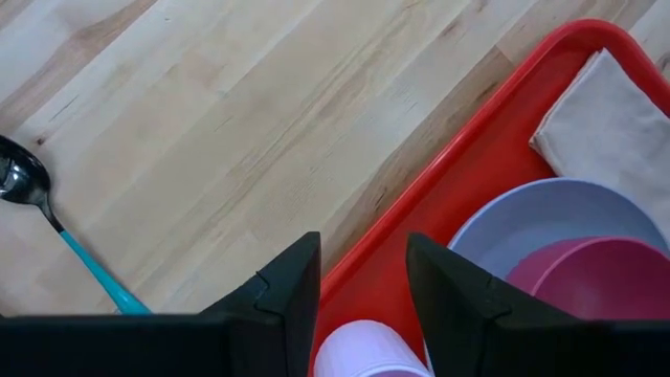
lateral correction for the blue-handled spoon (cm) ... left by 24
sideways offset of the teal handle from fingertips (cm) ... left by 18
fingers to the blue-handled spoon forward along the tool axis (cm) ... 14
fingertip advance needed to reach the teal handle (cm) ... 13
